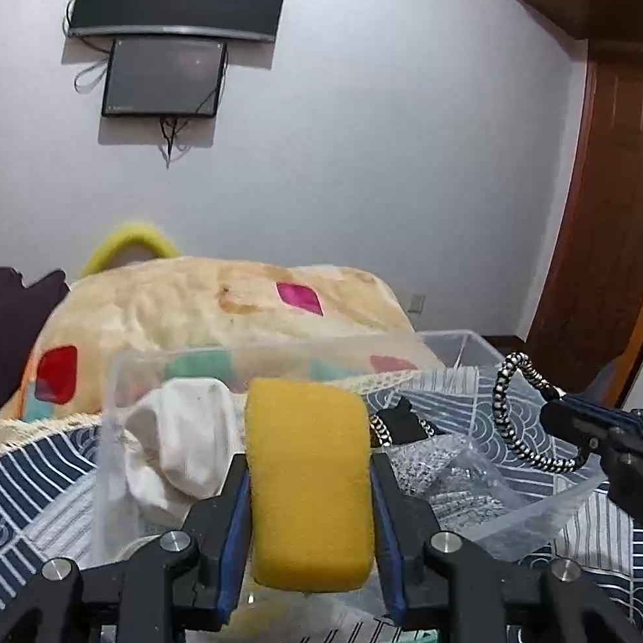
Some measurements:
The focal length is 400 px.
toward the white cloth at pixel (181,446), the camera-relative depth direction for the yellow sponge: farther
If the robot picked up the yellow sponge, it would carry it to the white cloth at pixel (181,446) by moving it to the left in the frame.
